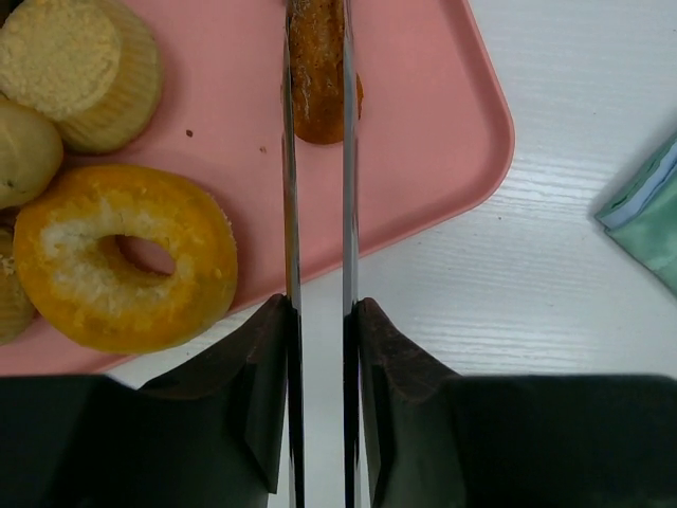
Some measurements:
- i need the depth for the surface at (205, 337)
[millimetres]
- Relative to the camera, the surface at (205, 337) sits at a depth of 217 millimetres.
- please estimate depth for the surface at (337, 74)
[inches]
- Along the camera's viewing axis, the surface at (337, 74) is 7.0 inches out.
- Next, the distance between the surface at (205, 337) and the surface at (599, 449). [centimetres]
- The surface at (205, 337) and the surface at (599, 449) sit about 20.9 centimetres from each other.
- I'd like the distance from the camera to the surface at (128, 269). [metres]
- The depth of the surface at (128, 269) is 0.189 metres.
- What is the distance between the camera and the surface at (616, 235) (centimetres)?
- The surface at (616, 235) lies at roughly 20.6 centimetres from the camera.
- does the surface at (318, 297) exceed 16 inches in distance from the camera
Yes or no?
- No
